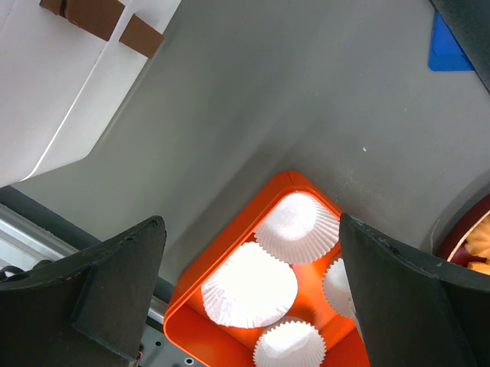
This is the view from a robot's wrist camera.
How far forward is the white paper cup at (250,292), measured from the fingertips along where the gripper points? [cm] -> 3.0 cm from the fingertips.
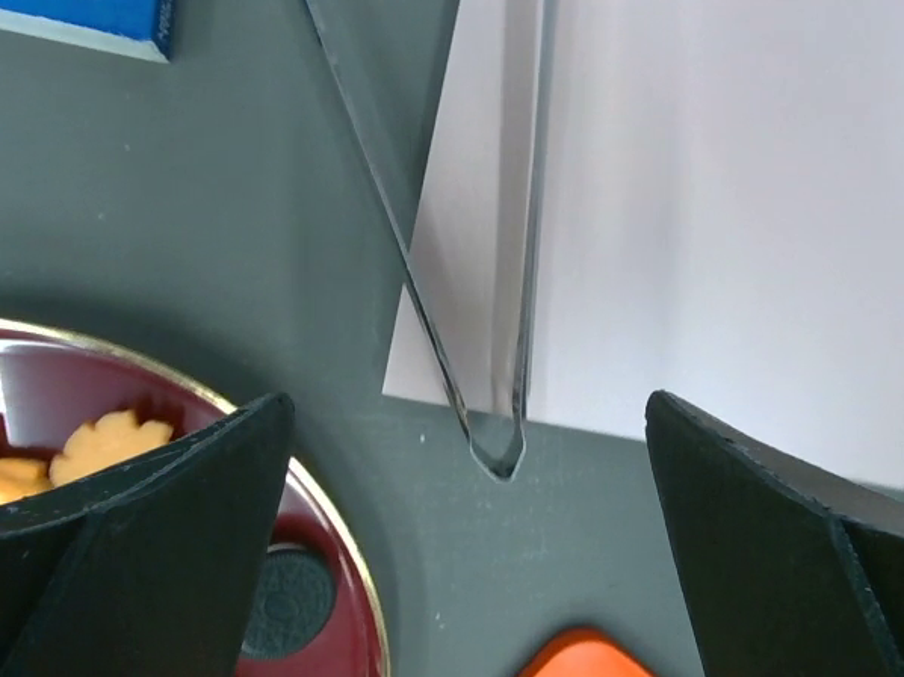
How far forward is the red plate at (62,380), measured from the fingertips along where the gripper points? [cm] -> 4.5 cm from the fingertips.
